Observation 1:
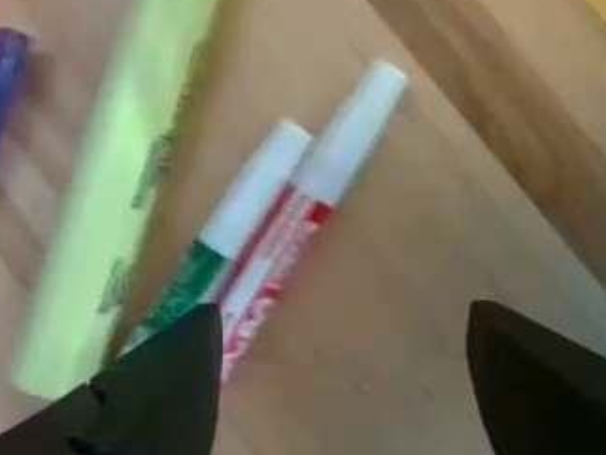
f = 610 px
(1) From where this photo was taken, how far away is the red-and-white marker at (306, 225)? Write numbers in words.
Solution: Five inches.
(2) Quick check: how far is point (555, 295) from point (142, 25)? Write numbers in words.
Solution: Four inches.
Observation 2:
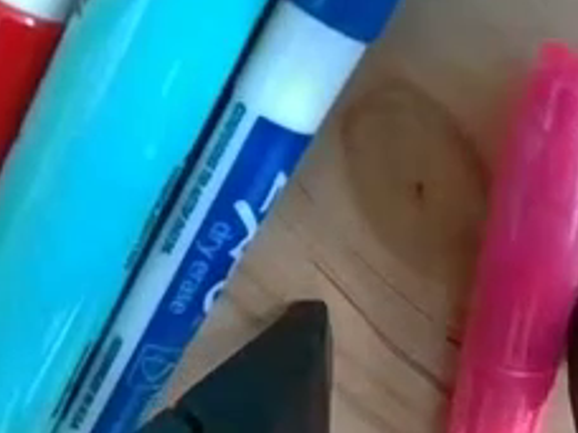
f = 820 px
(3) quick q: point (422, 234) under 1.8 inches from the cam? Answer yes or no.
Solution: No.
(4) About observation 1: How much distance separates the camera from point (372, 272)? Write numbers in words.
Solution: Five inches.
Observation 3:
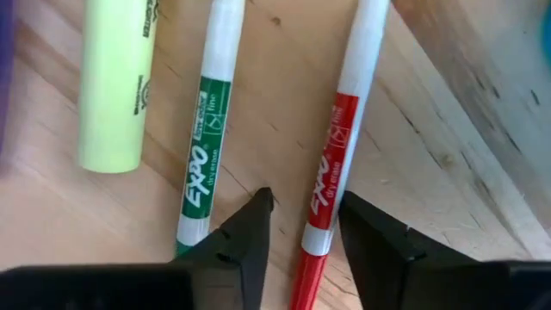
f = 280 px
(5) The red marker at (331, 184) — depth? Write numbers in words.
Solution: Four inches.
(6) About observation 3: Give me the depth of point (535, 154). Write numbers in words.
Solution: Four inches.
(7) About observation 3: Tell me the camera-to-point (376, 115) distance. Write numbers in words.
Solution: Three inches.
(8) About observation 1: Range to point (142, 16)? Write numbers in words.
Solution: Five inches.
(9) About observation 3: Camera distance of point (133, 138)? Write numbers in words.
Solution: Three inches.
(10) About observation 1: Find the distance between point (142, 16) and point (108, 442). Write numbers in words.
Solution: Three inches.
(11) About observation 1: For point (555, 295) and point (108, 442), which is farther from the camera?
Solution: Point (555, 295).
